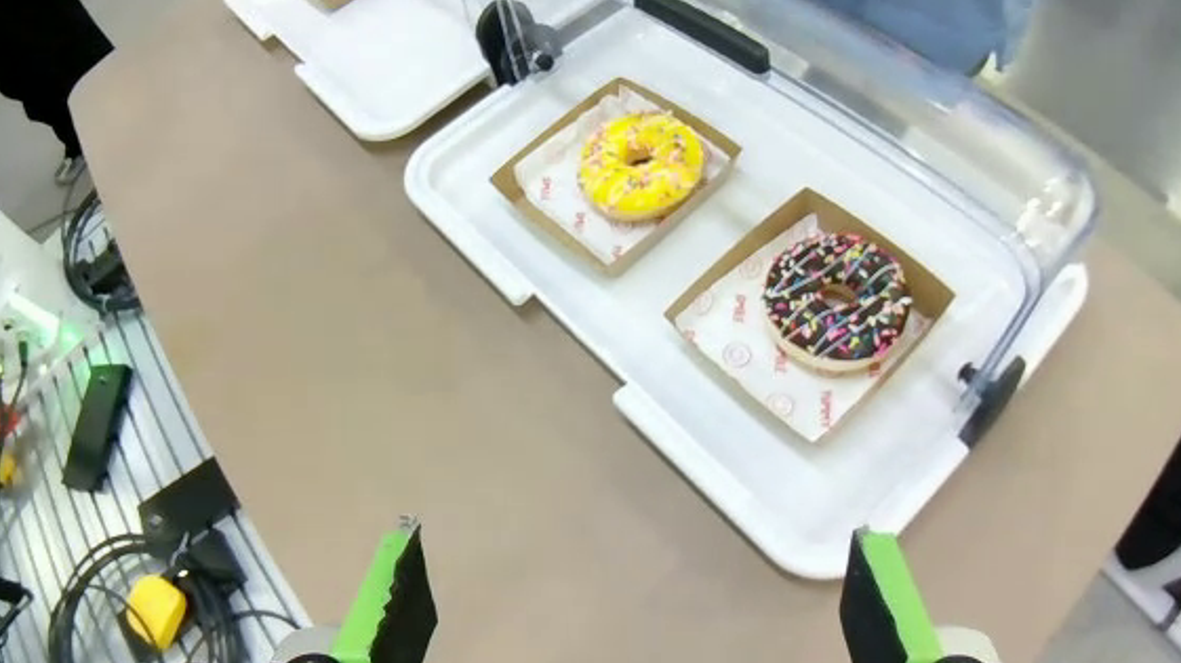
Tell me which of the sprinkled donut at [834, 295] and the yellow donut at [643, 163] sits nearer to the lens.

sprinkled donut

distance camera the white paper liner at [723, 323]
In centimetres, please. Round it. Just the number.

50

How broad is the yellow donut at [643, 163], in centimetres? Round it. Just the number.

9

